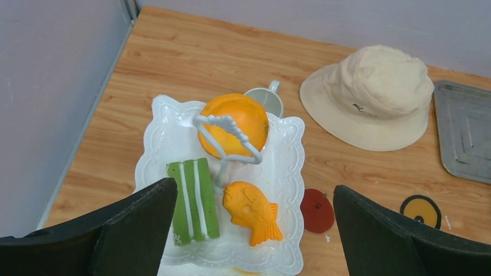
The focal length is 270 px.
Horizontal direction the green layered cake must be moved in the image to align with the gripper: right.
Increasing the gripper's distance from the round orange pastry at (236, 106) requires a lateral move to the right.
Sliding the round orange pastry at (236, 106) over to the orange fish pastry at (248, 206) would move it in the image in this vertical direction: down.
